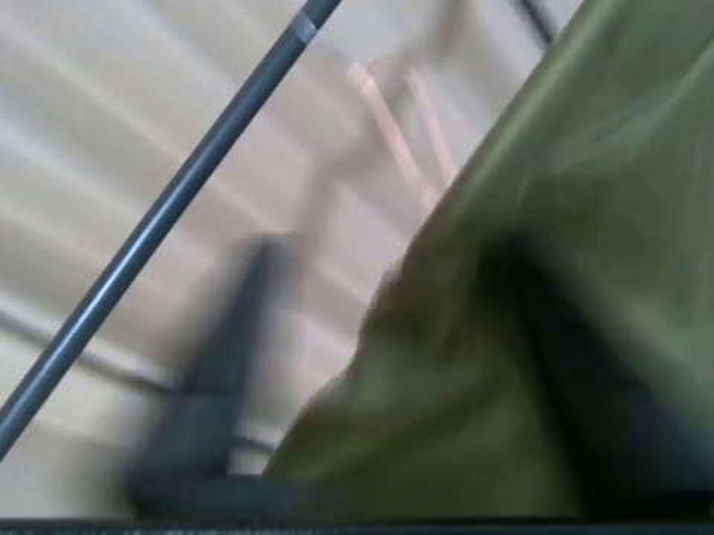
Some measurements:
farther object (the point at [429, 57] | the point at [52, 465]): The point at [429, 57].
sensor-to-point at [142, 83] distance: 59.0cm.
dist the point at [52, 465] to the point at [176, 89]: 53.0cm.
the point at [185, 127] distance from lens: 63.0cm.
